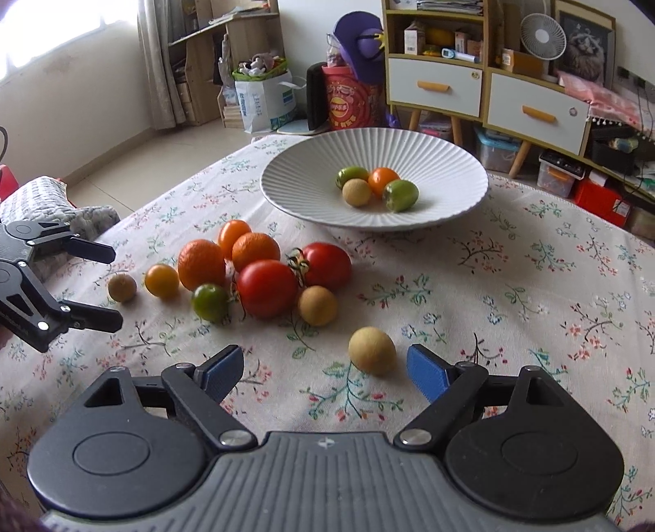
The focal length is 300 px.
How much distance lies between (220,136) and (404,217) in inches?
66.81

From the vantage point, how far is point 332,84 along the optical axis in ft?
3.746

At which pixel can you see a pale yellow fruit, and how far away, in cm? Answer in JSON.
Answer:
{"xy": [371, 350], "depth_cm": 15.6}

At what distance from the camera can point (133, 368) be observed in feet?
0.595

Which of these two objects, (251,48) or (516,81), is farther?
(251,48)

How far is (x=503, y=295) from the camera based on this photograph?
7.63 inches

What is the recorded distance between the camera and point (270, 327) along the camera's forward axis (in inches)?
7.80

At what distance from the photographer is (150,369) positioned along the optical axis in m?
0.181

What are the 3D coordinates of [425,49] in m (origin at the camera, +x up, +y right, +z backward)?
(0.850, 0.376, -0.850)

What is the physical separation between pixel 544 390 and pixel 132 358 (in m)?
0.241

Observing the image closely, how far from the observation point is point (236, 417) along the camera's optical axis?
0.155 meters

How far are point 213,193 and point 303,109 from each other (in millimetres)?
1424

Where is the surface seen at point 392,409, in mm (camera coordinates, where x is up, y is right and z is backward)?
(-70, 36, -149)

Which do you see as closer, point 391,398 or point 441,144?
point 391,398

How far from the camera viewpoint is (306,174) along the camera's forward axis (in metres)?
0.295

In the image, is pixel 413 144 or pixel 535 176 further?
pixel 535 176

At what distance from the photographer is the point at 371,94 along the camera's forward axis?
1.160 metres

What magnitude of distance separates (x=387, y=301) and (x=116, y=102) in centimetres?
237.0
